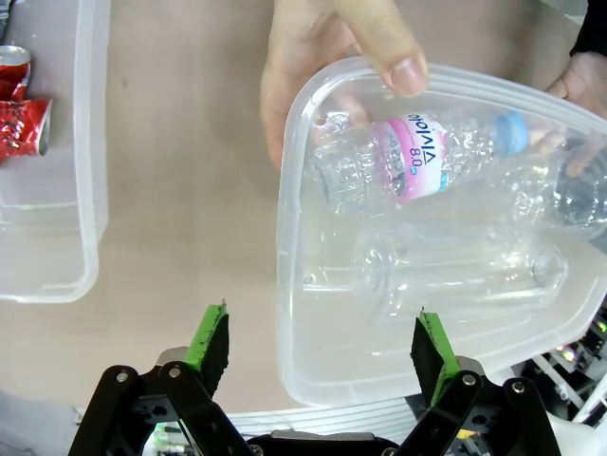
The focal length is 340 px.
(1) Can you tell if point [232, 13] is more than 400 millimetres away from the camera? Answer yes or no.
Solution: No.
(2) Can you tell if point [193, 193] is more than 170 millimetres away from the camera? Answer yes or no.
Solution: Yes.
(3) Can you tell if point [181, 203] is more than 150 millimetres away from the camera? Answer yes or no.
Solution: Yes.
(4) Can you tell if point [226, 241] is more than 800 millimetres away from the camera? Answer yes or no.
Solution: No.
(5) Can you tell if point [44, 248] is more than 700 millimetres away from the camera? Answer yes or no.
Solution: No.
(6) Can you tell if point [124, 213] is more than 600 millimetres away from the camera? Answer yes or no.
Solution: No.
